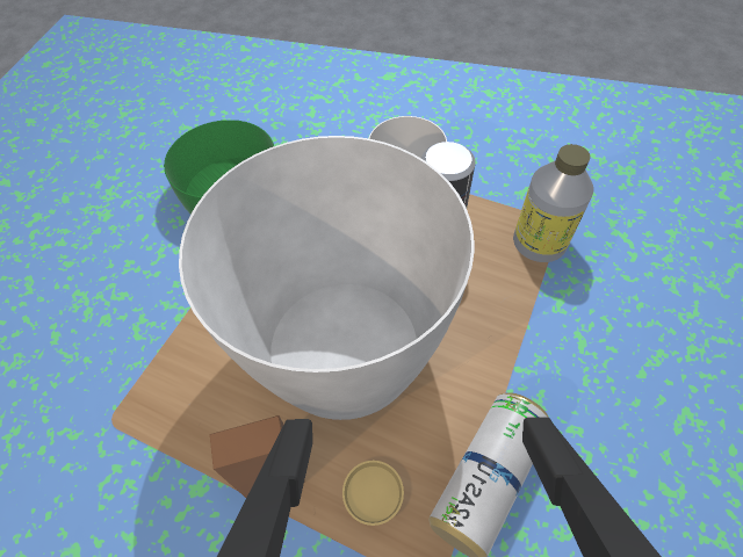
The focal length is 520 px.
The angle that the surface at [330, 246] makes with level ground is 78°.
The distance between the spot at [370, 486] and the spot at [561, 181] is 34.4 centimetres.
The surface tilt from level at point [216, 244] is 84°.
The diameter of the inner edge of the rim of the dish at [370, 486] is 5.1 centimetres.
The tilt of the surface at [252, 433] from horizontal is 0°.
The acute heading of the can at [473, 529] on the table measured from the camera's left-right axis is 56°.
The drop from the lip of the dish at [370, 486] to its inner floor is 0.6 centimetres.
